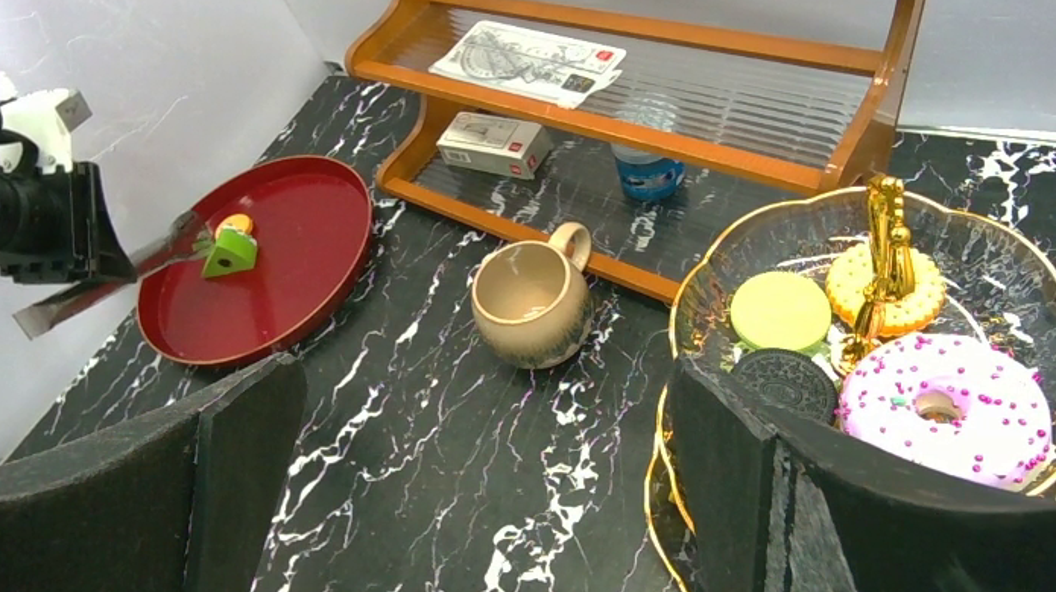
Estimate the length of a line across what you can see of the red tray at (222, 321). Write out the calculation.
Physical span ≈ 29.3 cm
Edges: (193, 364), (333, 159)
Span in pixels = √((333 - 193)² + (364 - 159)²) = 248 px
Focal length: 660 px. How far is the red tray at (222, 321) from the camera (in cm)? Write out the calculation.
Distance from the camera = focal length × physical span / span in pixels = 660 × 29.3 / 248 = 78.0 cm
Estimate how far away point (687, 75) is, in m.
0.537
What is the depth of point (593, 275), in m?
0.635
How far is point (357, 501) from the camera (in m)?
0.569
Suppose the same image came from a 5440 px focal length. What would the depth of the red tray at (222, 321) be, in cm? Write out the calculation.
Distance from the camera = focal length × physical span / span in pixels = 5440 × 29.3 / 248 = 642.7 cm
